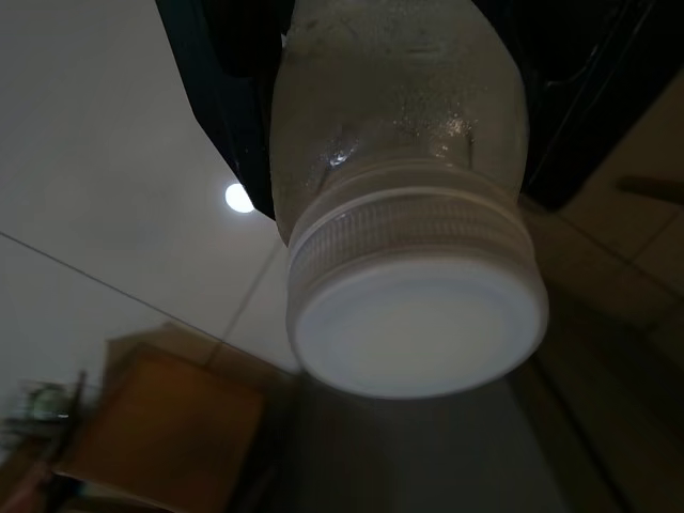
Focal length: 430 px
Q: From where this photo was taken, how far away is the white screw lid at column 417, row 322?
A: 64 mm.
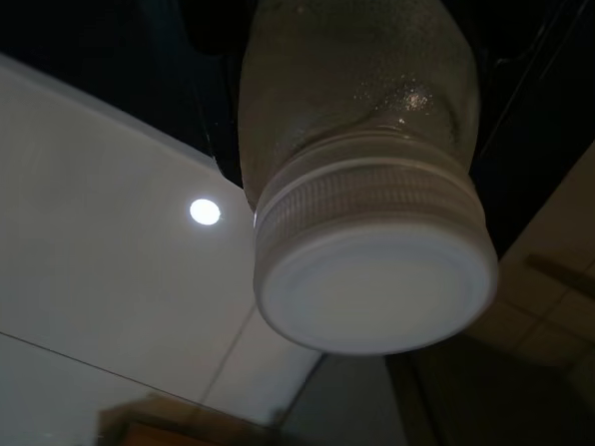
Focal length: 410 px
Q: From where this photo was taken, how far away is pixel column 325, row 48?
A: 64 mm.
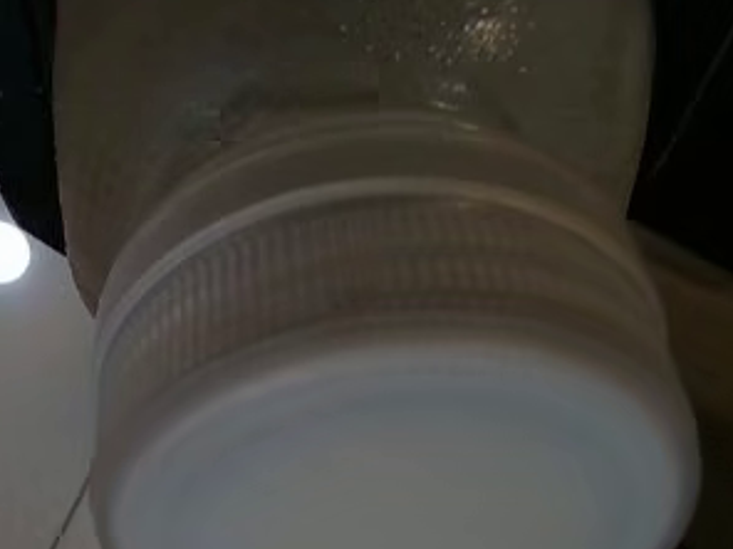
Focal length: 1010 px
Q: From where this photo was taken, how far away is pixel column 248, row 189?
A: 60 mm.
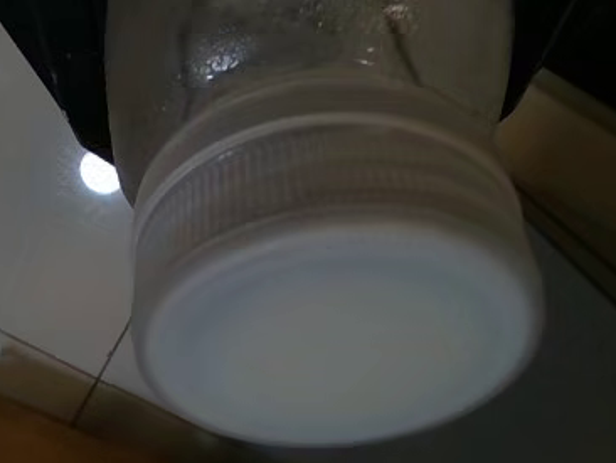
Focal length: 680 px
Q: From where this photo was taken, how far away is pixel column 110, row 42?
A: 72 mm.
